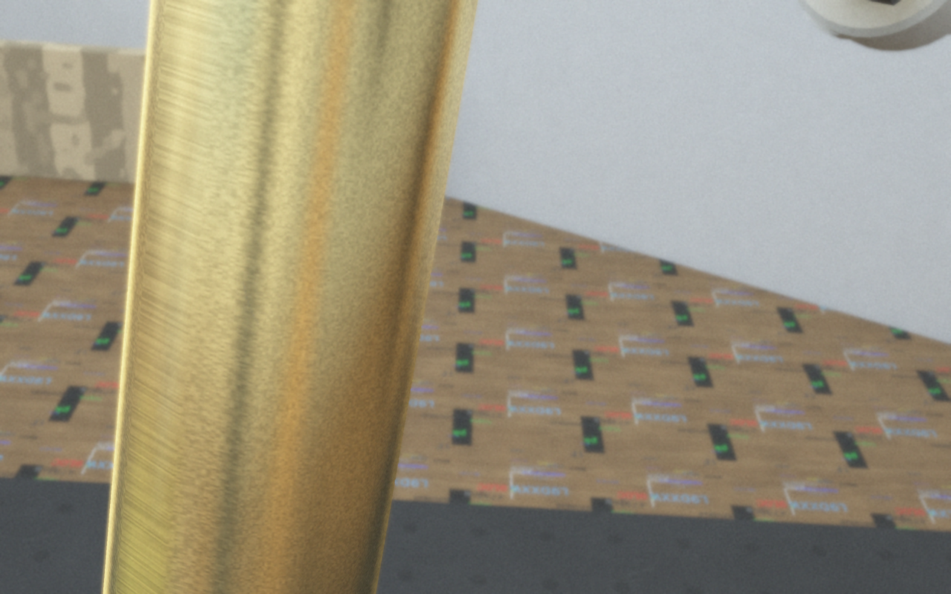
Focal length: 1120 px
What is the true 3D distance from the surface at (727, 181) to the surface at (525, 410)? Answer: 0.82 m
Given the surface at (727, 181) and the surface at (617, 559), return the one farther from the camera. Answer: the surface at (727, 181)
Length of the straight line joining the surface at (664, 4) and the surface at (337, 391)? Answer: 2.46 m
